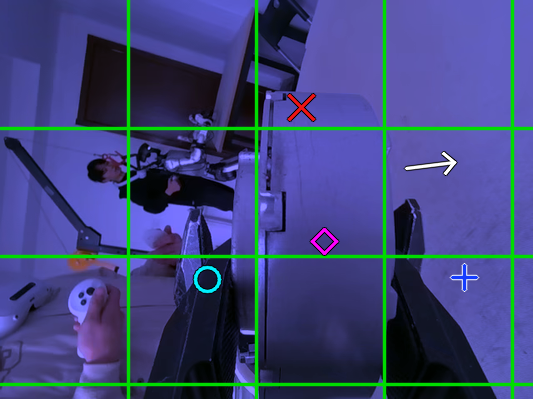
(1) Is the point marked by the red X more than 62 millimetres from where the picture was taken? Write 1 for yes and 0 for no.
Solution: 1
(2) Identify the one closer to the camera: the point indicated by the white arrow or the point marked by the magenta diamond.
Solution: The point marked by the magenta diamond
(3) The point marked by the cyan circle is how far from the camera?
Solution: 75 millimetres
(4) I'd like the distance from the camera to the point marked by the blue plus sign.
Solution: 220 millimetres
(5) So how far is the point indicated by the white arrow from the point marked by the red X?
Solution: 213 millimetres
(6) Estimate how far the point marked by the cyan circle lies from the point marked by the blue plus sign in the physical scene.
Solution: 212 millimetres
